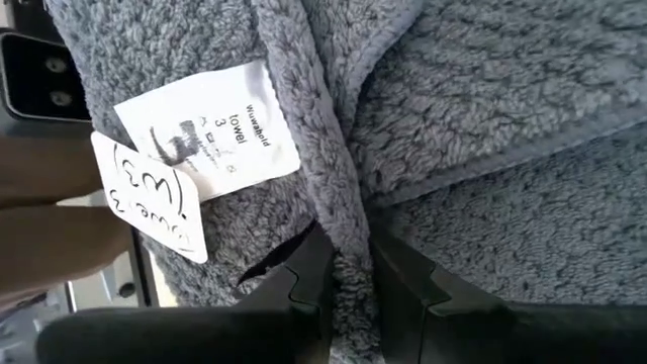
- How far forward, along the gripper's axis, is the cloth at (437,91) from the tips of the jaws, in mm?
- 9mm
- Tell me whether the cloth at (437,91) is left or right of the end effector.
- Right
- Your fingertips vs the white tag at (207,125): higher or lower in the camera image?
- Lower
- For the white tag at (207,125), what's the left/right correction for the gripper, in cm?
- Left by 5.0cm
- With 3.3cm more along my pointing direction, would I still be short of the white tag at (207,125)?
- Nope
